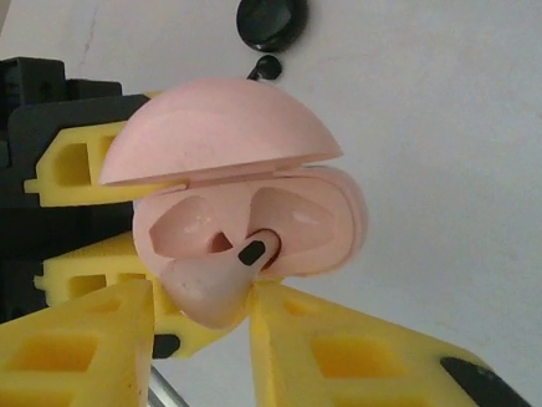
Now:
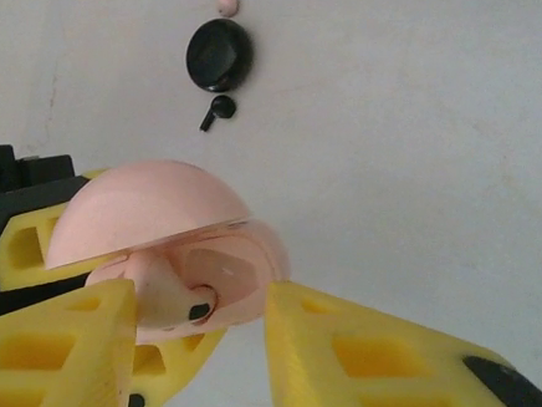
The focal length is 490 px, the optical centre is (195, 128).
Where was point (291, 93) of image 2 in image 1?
[343, 61]
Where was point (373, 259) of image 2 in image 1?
[407, 237]
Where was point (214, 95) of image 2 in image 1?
[261, 54]
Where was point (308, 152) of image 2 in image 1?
[353, 123]
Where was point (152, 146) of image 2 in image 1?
hidden
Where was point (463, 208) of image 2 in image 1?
[512, 197]
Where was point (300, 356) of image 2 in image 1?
on the gripper
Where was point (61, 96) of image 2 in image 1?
[98, 41]
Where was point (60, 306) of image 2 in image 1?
on the gripper
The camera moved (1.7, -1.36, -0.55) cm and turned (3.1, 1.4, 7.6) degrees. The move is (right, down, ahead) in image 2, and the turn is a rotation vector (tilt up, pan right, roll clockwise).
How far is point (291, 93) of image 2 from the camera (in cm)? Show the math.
Match in image 1: (343, 61)
Lens distortion: small
Corrected for the turn = (343, 61) rotated by (-3.1, -1.4, -7.6) degrees = (321, 70)
Disparity in x = 321 − 291 = 30 px
Pixels from centre = 321 − 195 = 126 px
Depth = (focal length × move right − pixels from centre × move ahead) / disparity = (490 × 1.7 − 126 × (-0.55)) / 30 = (833 − (-69.3)) / 30 = 902.3 / 30 = 30.1 cm
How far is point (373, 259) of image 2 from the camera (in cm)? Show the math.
Match in image 1: (407, 237)
Lens distortion: small
Corrected for the turn = (407, 237) rotated by (-3.1, -1.4, -7.6) degrees = (410, 235)
Disparity in x = 410 − 373 = 37 px
Pixels from centre = 410 − 195 = 215 px
Depth = (focal length × move right − pixels from centre × move ahead) / disparity = (490 × 1.7 − 215 × (-0.55)) / 37 = (833 − (-118.25)) / 37 = 951.25 / 37 = 25.7 cm
